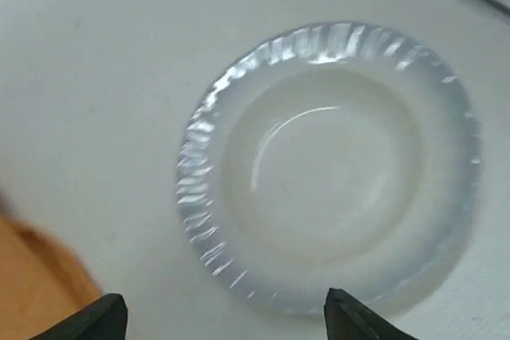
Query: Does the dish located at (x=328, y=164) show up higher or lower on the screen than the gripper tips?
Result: higher
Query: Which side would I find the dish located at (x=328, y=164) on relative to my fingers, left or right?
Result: right
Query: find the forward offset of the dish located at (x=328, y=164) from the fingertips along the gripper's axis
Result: 0.161 meters
